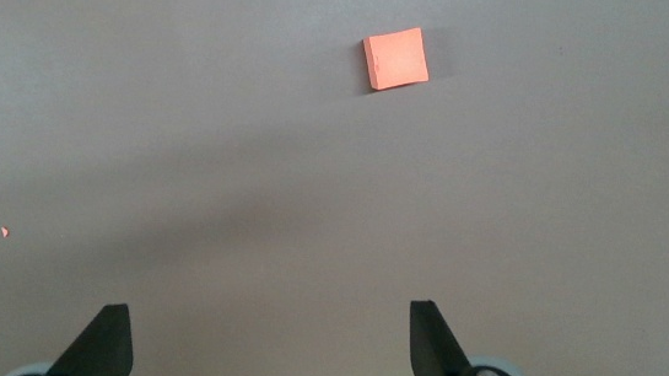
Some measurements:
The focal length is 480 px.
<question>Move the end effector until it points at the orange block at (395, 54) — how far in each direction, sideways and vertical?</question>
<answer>Right: 12.5 cm, up: 11.0 cm</answer>
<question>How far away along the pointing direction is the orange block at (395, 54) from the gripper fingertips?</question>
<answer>41.3 cm</answer>
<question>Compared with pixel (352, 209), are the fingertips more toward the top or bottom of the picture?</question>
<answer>Bottom</answer>
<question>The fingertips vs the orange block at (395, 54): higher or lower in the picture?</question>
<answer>Lower</answer>
